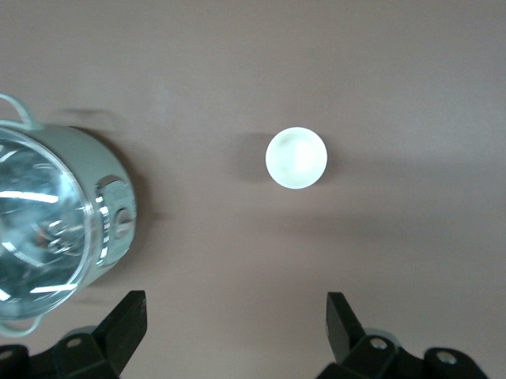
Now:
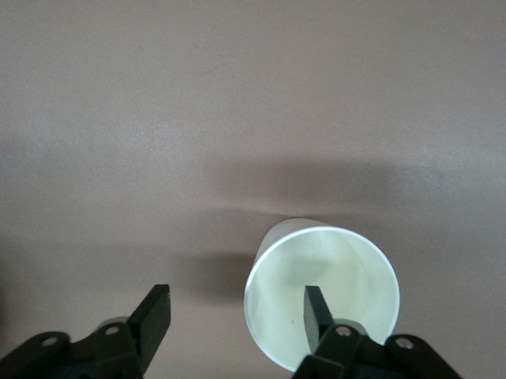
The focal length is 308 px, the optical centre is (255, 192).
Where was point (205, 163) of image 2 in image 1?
[244, 111]
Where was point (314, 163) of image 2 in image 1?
[298, 109]
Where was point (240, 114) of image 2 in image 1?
[261, 86]
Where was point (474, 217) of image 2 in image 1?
[382, 135]
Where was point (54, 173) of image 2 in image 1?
[171, 119]
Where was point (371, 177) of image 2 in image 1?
[327, 115]
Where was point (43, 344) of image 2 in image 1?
on the gripper
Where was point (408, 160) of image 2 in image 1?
[346, 106]
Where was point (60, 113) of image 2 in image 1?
[174, 89]
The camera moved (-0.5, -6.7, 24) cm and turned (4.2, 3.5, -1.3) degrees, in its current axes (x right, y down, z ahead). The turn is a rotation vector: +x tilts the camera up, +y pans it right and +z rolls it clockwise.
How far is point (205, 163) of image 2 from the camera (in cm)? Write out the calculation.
In image 1: (244, 111)
Lens distortion: small
Without the rotation = (244, 111) rotated by (-4.2, -3.5, 1.3) degrees = (227, 134)
Disparity in y = 134 − 163 = -29 px
Pixels from centre = 134 − 192 = -58 px
Depth = (focal length × move down − pixels from centre × move ahead) / disparity = (308 × (-6.7) − (-58) × 24) / (-29) = (-2063.6 − (-1392)) / (-29) = -671.6 / (-29) = 23.2 cm
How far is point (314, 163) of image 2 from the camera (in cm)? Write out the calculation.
In image 1: (298, 109)
Lens distortion: small
Without the rotation = (298, 109) rotated by (-4.2, -3.5, 1.3) degrees = (280, 134)
Disparity in x = 280 − 314 = -34 px
Pixels from centre = 280 − 255 = 25 px
Depth = (focal length × move right − pixels from centre × move ahead) / disparity = (308 × (-0.5) − 25 × 24) / (-34) = (-154 − 600) / (-34) = -754 / (-34) = 22.2 cm
